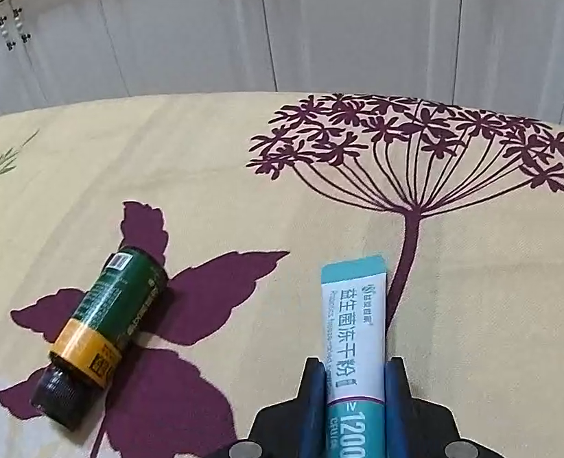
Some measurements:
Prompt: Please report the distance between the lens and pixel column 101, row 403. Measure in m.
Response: 0.131 m

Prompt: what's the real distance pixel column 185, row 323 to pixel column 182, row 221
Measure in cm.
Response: 5.6 cm

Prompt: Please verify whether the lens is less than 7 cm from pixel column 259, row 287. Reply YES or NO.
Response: NO

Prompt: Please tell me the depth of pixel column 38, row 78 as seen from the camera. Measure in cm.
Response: 111.2 cm

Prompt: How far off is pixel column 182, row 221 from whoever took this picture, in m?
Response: 0.190 m

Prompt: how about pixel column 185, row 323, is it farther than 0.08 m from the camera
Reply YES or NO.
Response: YES

